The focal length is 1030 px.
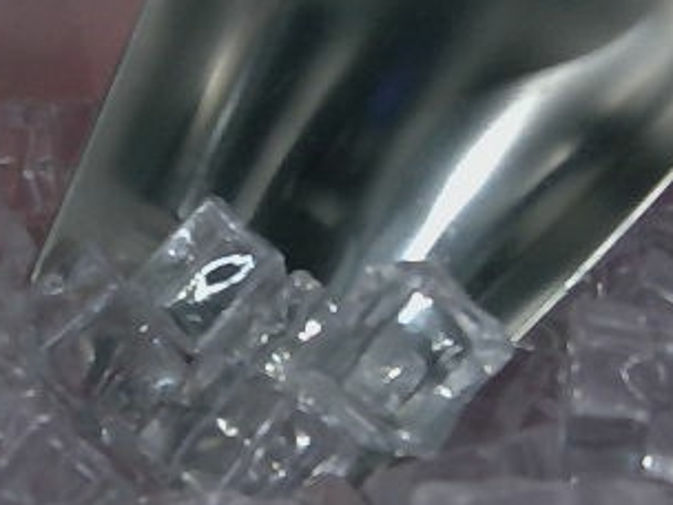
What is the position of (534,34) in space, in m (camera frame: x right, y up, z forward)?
(0.035, 0.039, 0.187)

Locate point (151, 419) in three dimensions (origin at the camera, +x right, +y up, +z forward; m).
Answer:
(-0.029, -0.026, 0.158)

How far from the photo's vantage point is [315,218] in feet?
0.624

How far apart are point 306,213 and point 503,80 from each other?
4.3 centimetres

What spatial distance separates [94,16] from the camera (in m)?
0.231

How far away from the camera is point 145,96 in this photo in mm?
194

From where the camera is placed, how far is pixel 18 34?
0.717ft

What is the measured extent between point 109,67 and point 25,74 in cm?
2.1

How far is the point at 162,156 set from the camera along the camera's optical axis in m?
0.194

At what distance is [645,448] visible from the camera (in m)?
0.155

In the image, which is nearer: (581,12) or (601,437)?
(601,437)

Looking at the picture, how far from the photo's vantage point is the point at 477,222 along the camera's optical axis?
18.1cm

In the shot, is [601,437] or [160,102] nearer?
[601,437]

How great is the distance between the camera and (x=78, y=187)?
18.7 centimetres

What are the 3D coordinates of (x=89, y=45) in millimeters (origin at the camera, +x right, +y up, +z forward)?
(-56, 47, 232)

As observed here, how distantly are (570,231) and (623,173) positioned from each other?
0.013 metres

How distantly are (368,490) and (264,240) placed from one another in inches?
2.36

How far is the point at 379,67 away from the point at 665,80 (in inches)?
1.95

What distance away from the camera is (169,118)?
19.5cm

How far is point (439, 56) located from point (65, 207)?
0.073 m
